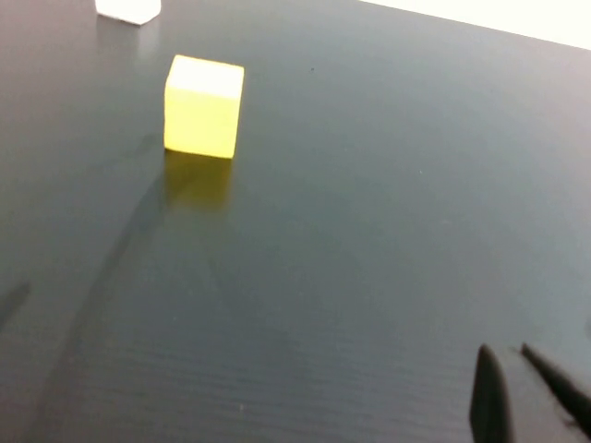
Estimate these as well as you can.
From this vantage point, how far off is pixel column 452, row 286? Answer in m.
Close to 0.253 m.
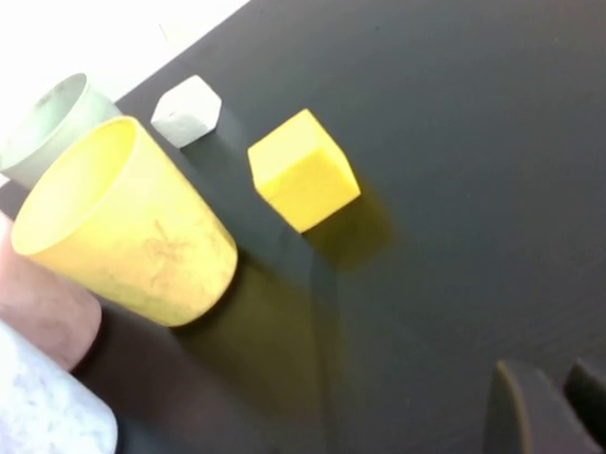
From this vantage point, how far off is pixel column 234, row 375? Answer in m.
Close to 0.286 m.
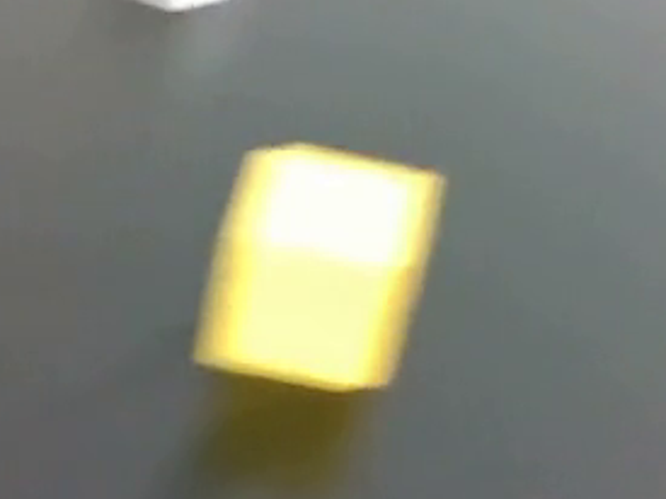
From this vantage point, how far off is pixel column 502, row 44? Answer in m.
Close to 0.475 m.
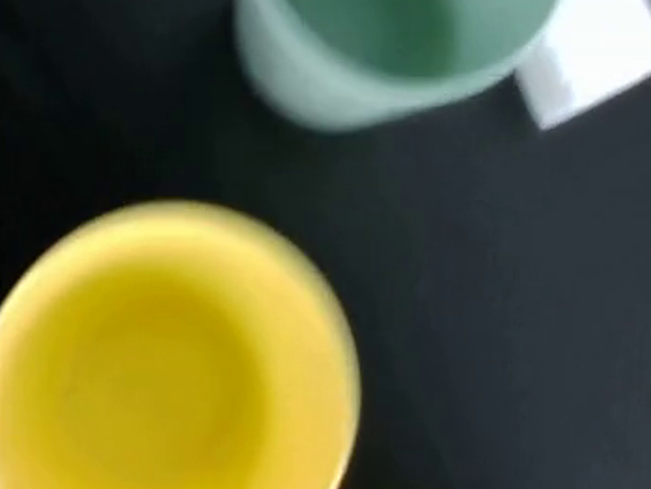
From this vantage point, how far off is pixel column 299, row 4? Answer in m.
Close to 0.344 m.
